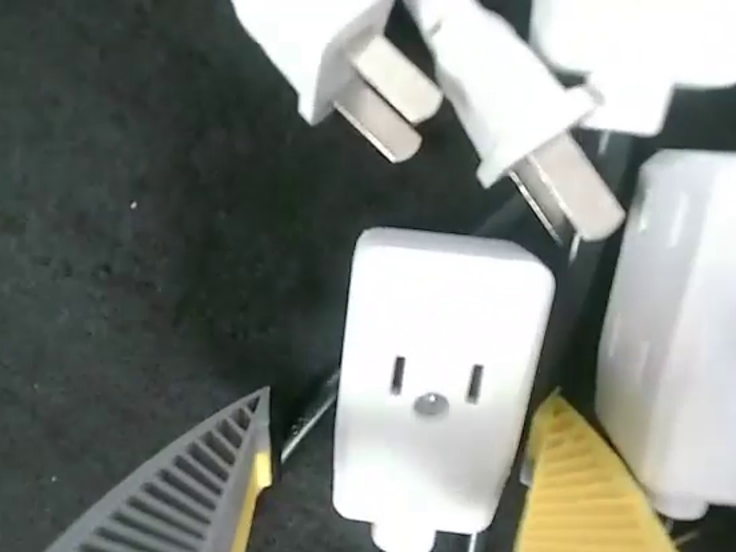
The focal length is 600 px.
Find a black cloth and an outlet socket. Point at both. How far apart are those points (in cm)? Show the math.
Black cloth: at (55, 200), depth ≈ 14.8 cm
Outlet socket: at (442, 334), depth ≈ 10.9 cm
Gap in the image plane ≈ 9.3 cm
Depth gap = 14.8 - 10.9 = 3.9 cm
Total distance = √(gap in the image plane² + depth gap²) = √(9.3² + 3.9²) = 10.1 cm
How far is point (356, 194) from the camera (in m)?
0.13
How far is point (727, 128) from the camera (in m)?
0.12
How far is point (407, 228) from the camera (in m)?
0.13
